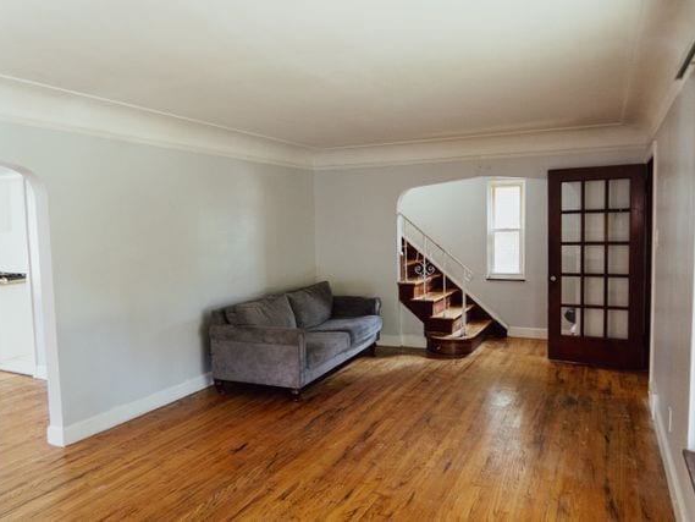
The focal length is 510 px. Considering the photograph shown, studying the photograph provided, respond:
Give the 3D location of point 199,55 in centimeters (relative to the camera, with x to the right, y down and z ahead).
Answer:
(-78, -108, 272)

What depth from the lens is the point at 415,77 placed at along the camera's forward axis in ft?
10.4

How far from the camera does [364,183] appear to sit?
6235mm

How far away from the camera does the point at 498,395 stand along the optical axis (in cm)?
442

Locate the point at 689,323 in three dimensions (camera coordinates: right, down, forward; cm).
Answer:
(157, 29, 229)

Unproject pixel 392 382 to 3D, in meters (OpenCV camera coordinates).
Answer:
(0.44, 1.16, 4.89)

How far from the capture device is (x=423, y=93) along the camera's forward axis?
11.7 feet

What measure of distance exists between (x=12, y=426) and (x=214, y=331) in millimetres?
1647

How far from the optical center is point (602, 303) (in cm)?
517

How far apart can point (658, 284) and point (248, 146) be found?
3.85 metres

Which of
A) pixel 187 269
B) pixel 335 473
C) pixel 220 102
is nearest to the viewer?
pixel 335 473

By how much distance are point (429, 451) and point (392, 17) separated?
8.60 ft

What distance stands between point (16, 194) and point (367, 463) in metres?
5.05

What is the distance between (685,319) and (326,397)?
2910 millimetres

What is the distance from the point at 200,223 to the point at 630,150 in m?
4.22

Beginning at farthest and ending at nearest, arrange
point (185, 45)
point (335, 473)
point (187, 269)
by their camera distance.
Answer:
point (187, 269) → point (335, 473) → point (185, 45)

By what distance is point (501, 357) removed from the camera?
5.68 meters

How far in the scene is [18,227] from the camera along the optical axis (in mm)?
6038

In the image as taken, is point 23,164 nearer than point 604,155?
Yes

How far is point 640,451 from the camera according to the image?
3233 mm

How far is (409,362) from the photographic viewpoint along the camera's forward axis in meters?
5.57
